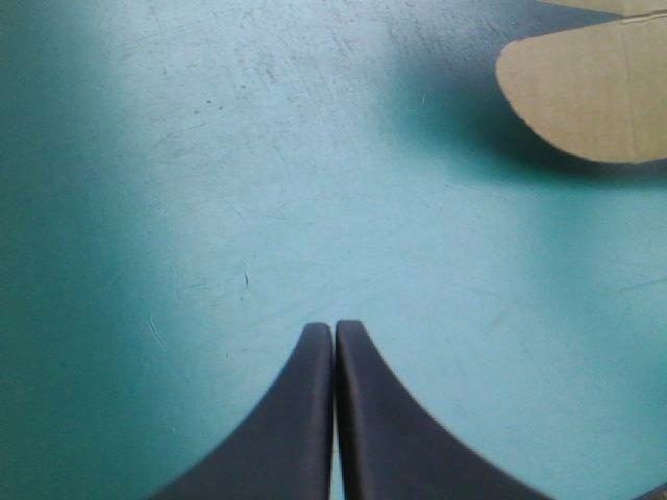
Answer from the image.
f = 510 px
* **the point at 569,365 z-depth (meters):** 0.27
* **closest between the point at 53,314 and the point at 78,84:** point at 53,314
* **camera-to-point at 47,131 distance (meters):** 0.33
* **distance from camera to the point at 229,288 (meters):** 0.28
